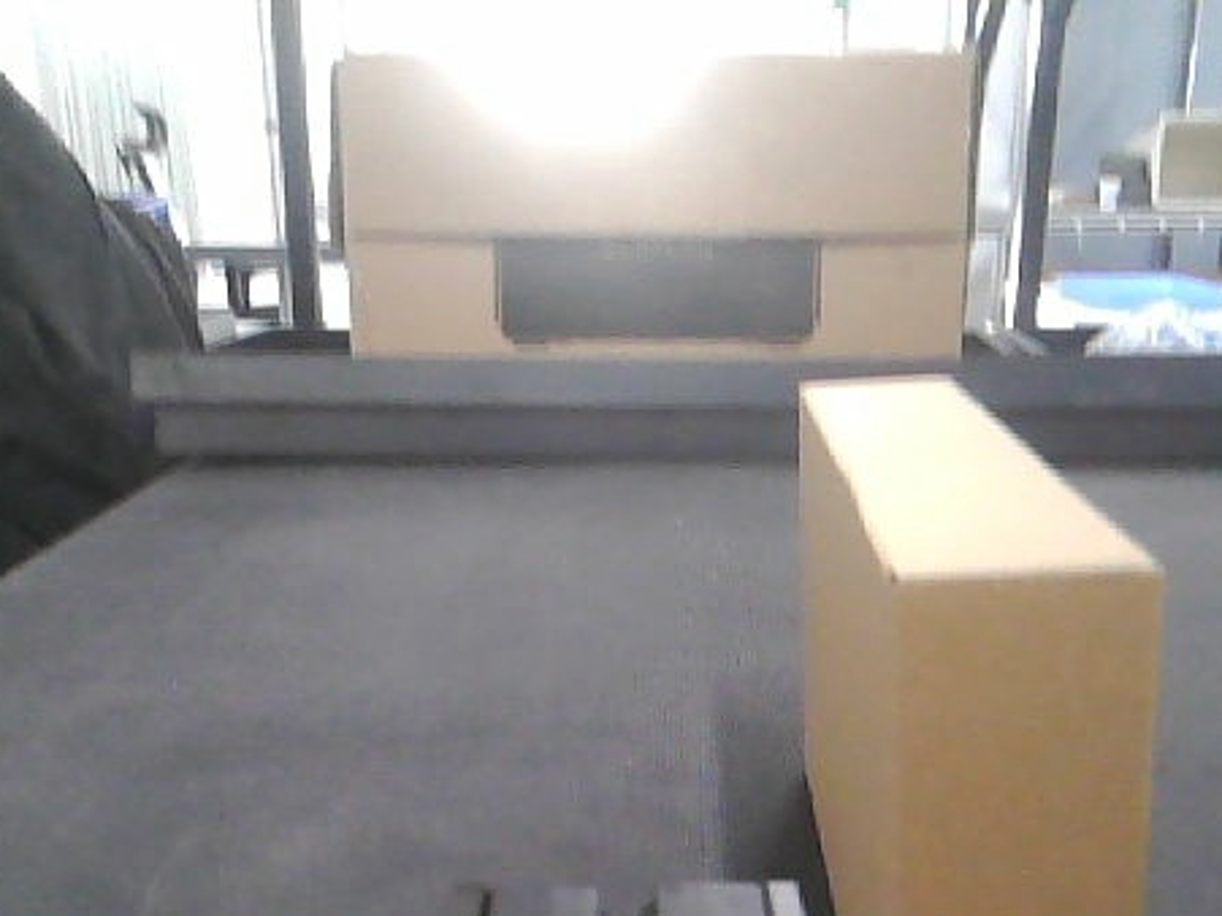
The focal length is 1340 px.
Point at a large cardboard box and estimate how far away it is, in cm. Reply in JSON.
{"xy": [784, 218], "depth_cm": 99.2}
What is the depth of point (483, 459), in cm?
103.0
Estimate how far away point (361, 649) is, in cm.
65.5
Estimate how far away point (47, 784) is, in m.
0.52
